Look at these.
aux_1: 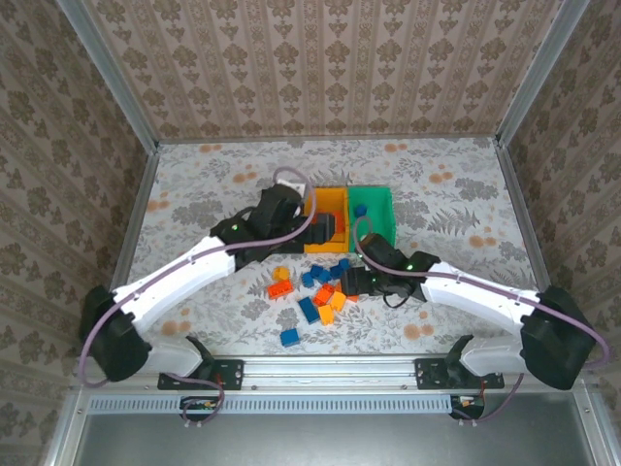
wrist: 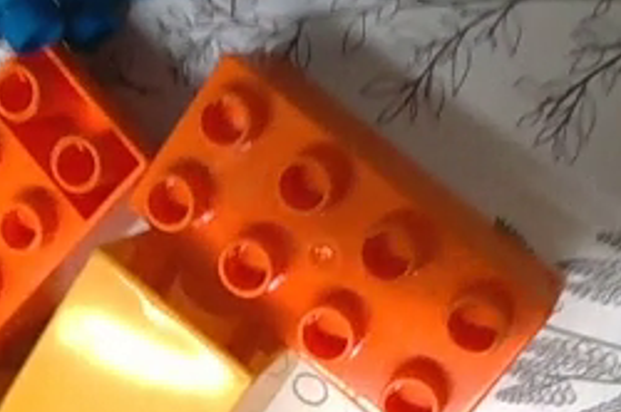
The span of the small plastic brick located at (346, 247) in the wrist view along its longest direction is 6.2 centimeters.
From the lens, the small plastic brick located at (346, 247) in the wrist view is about 14.6 centimeters away.
